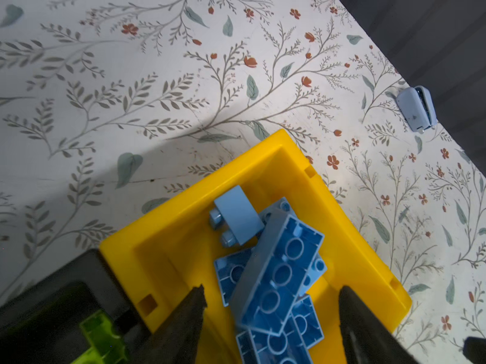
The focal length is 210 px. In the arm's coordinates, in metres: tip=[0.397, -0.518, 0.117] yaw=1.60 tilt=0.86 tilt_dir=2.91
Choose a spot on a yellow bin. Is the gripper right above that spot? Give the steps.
Yellow bin: pixel (357, 252)
Where the gripper would land: (258, 291)
Gap right in the picture ≈ 0.063 m
Gap up in the picture ≈ 0.019 m
Picture right, in the arm's axes = (cos(yaw), sin(yaw)) = (cos(1.60), sin(1.60)) = (-0.029, 1.000)
Picture up, in the arm's axes = (-sin(yaw), cos(yaw)) = (-1.000, -0.029)
Move = gap right × picture right + gap up × picture up = 0.063 × (-0.029, 1.000) + 0.019 × (-1.000, -0.029) = (-0.021, 0.062) m
New position = tip + move = (0.397, -0.518) + (-0.021, 0.062) = (0.376, -0.456) m
Distance to move = √((-0.021)² + 0.062²) = 0.065 m
Lined up (within 0.02 m)? 0.065 ≥ 0.02, so no
